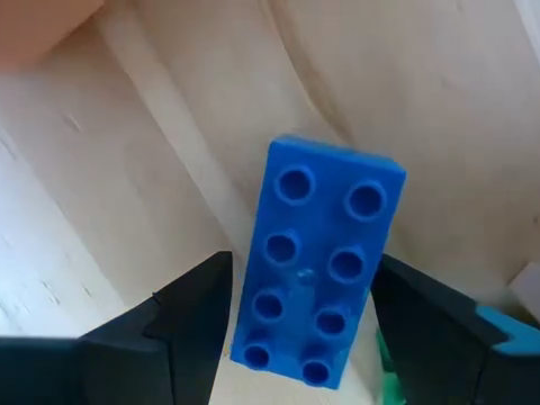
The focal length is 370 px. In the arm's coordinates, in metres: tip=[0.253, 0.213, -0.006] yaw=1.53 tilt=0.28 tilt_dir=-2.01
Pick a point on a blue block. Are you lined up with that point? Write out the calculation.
Blue block: pixel (318, 261)
Where the gripper would land: (304, 269)
Offset right in the picture ≈ 0.007 m
Offset up in the picture ≈ 0.010 m
Picture right, in the arm's axes = (cos(yaw), sin(yaw)) = (cos(1.53), sin(1.53)) = (0.041, 0.999)
Picture up, in the arm's axes = (-sin(yaw), cos(yaw)) = (-0.999, 0.041)
Move = offset right × picture right + offset up × picture up = 0.007 × (0.041, 0.999) + 0.010 × (-0.999, 0.041) = (-0.010, 0.007) m
Target = tip + move = (0.253, 0.213) + (-0.010, 0.007) = (0.243, 0.220) m
Length of the move = √((-0.010)² + 0.007²) = 0.012 m
Lined up (within 0.02 m)? 0.012 < 0.02, so yes
